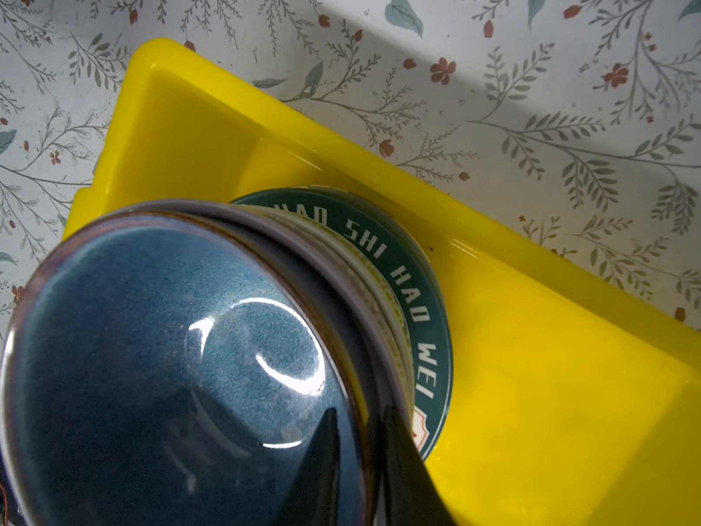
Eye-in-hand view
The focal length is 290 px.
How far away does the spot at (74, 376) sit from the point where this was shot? 4.7in
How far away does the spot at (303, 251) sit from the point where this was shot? 3.6in
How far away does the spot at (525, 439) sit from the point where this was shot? 8.2in
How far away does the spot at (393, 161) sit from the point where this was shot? 8.3in
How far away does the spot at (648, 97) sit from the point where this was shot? 6.9in
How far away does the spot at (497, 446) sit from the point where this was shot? 8.4in
